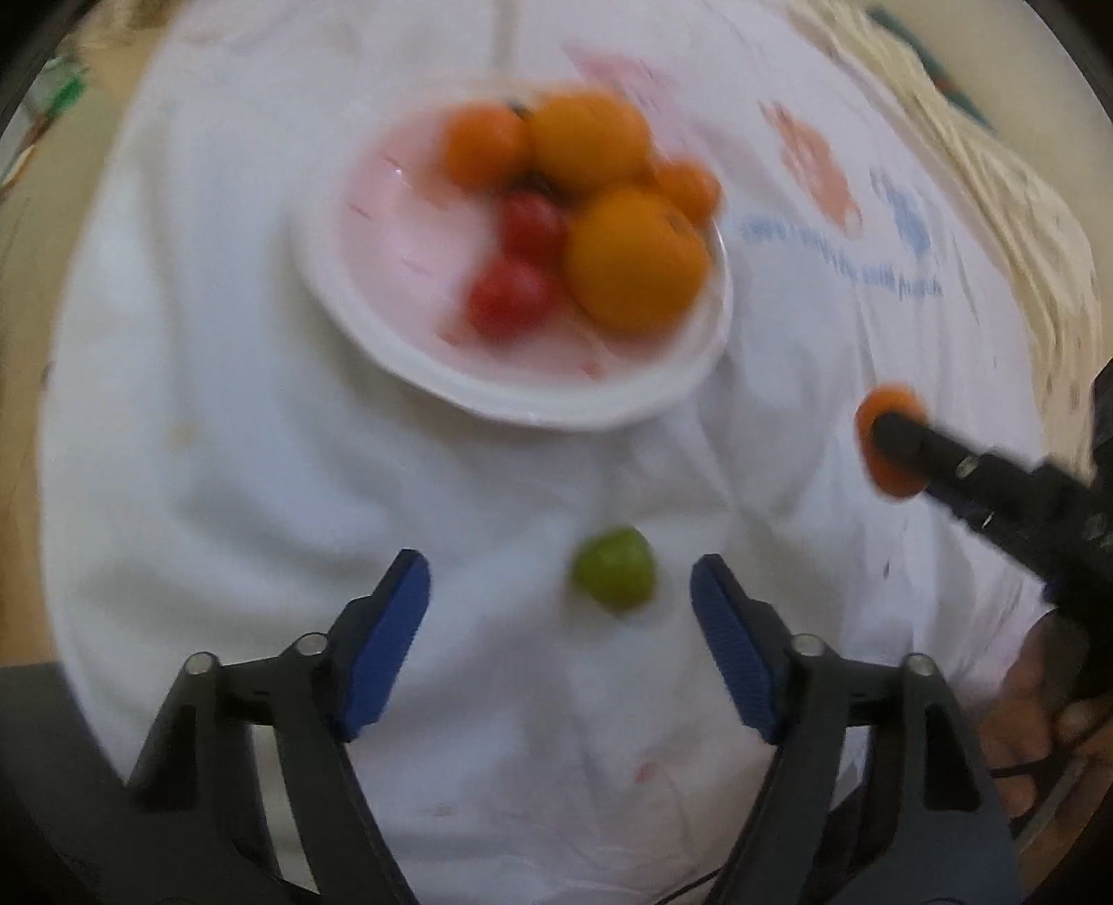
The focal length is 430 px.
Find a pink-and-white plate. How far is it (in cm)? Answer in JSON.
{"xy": [391, 243], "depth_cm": 15.5}
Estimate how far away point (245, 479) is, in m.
0.115
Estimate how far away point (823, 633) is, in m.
0.179
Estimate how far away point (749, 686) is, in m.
0.070
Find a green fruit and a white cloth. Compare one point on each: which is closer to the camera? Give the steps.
Green fruit: at (616, 567), depth ≈ 14.7 cm
White cloth: at (237, 475), depth ≈ 11.3 cm
Comparison: 11.3 < 14.7
Answer: white cloth
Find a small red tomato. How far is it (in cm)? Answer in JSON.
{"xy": [531, 221], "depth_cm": 15.5}
